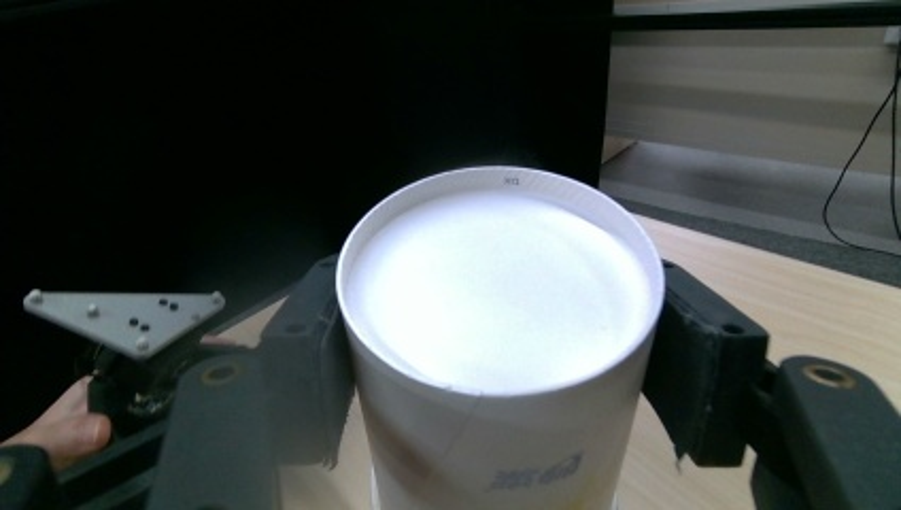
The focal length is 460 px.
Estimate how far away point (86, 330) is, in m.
0.242
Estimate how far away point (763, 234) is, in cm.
160.6
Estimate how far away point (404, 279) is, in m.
0.084
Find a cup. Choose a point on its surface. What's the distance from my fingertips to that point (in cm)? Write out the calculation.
Where the fingertips would meet: pixel (486, 281), depth ≈ 11.2 cm
Cup: pixel (500, 287), depth ≈ 8.2 cm
Forward = object depth - fingertip depth = 8.2 - 11.2 = -3.0 cm
Right of the fingertips ≈ 0.0 cm
Down from the fingertips ≈ -0.1 cm
Distance = sqrt(forward^2 + right^2 + down^2) = sqrt((-3.0)^2 + 0.0^2 + (-0.1)^2) = 3.0 cm
